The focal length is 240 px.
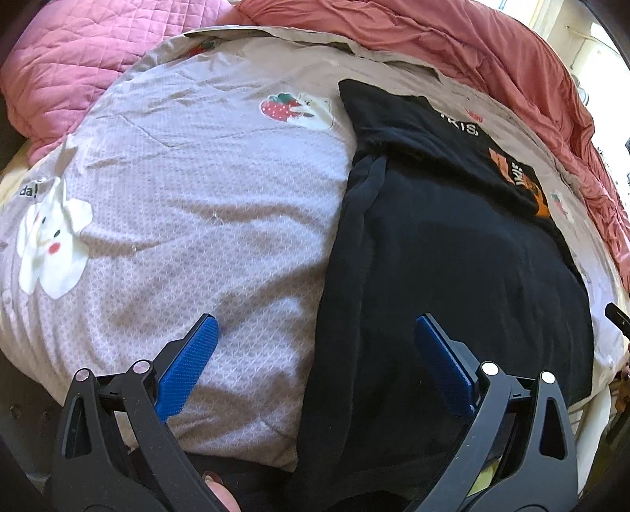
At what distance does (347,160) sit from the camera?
211mm

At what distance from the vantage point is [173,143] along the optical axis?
0.605 ft

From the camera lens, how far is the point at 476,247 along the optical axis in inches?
6.56

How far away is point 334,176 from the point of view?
189 mm

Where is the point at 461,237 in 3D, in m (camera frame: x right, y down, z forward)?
(0.116, -0.011, 0.167)

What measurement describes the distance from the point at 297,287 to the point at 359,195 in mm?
73

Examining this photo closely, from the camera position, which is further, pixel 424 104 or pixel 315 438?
pixel 424 104

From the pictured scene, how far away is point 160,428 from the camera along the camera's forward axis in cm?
4.0

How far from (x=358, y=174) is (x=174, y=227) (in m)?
0.139

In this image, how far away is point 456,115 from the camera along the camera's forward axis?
0.345 m

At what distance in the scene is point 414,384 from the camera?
4.22 inches

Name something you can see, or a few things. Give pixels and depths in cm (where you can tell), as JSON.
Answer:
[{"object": "pink quilted pillow", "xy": [78, 59]}, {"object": "pale lilac bedsheet", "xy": [197, 236], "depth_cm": 13.4}, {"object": "black T-shirt", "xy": [453, 275], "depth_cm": 14.6}]

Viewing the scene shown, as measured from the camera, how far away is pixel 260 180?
0.171 meters

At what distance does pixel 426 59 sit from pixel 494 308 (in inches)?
25.49

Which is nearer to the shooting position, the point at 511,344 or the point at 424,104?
the point at 511,344

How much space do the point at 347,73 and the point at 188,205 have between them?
0.358 meters

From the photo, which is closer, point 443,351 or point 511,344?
point 443,351

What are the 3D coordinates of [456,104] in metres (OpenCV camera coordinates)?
(0.289, -0.300, 0.366)
